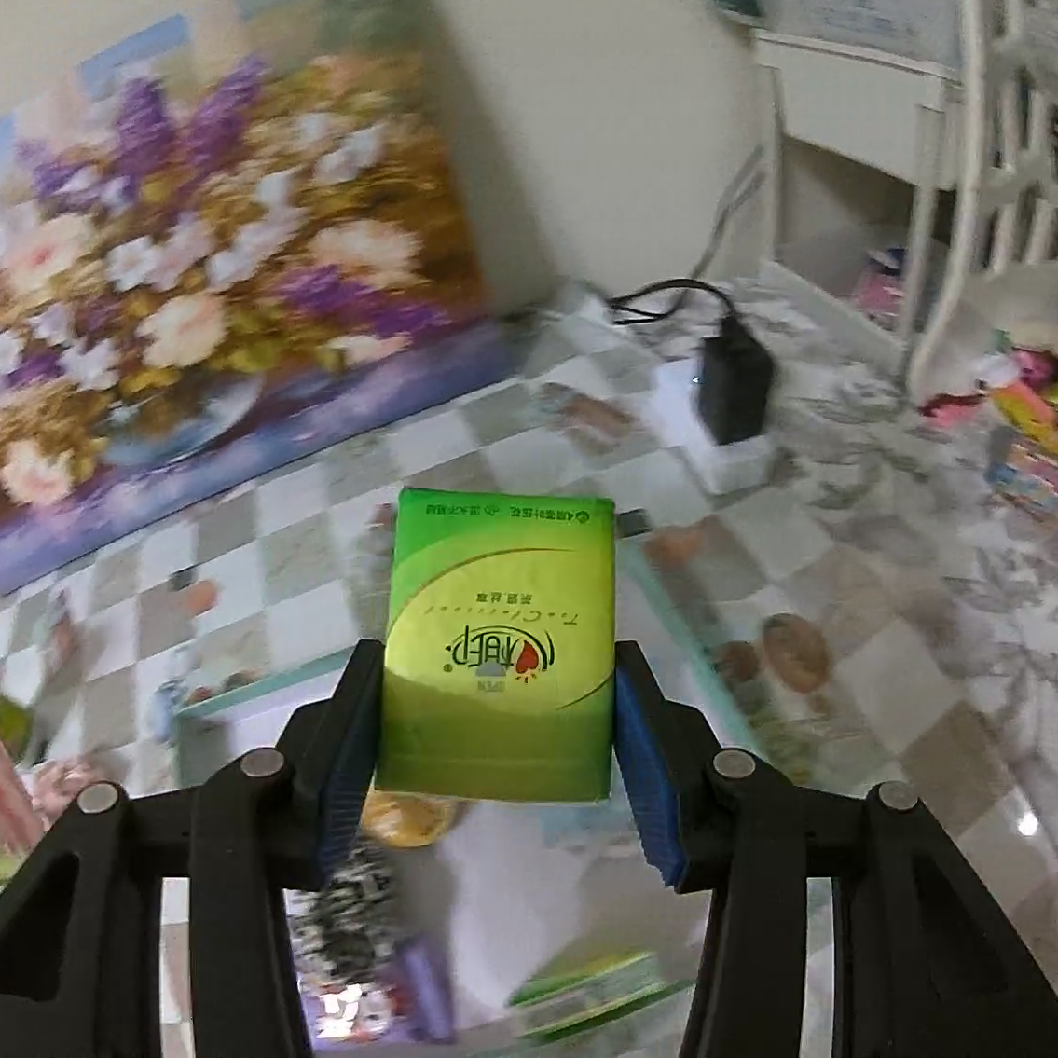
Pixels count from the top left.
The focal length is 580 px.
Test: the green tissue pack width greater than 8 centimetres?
no

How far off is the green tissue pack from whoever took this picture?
about 10.6 centimetres

